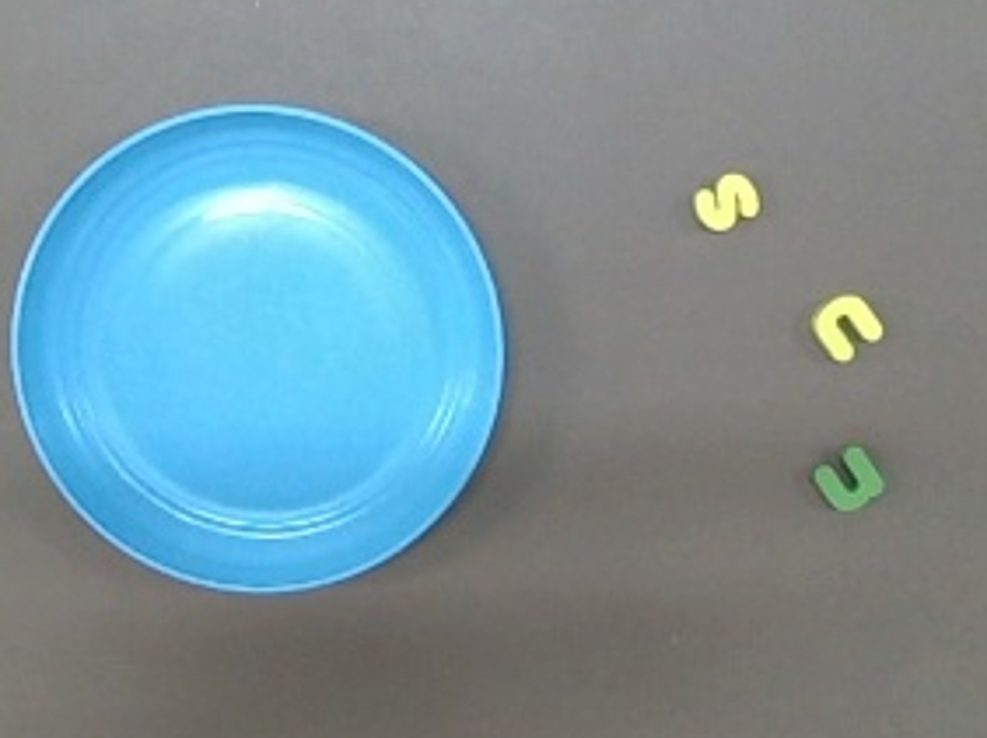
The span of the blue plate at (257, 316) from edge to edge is 19.8 cm.
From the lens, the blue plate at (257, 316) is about 56.2 cm away.
